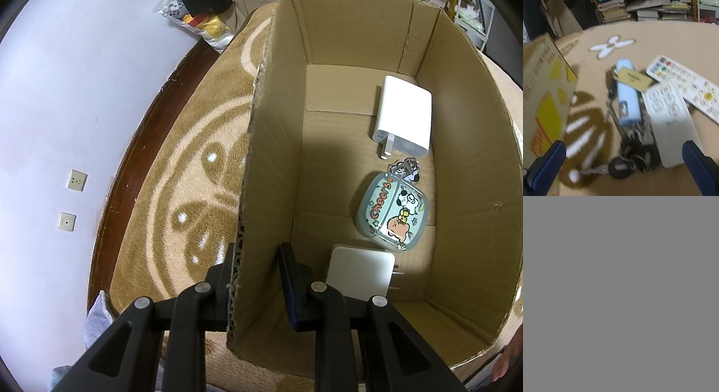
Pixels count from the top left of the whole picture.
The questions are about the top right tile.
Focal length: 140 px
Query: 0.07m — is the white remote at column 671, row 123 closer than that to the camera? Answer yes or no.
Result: No.
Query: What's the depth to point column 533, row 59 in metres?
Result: Roughly 0.151m.
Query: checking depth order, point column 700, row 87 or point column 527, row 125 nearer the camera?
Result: Point column 527, row 125.
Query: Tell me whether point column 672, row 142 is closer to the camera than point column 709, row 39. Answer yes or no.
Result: Yes.
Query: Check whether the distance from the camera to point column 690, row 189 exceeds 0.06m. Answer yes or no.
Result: Yes.
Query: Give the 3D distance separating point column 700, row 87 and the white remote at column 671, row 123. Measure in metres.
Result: Roughly 0.067m.
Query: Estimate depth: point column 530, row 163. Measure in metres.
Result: Roughly 0.125m.
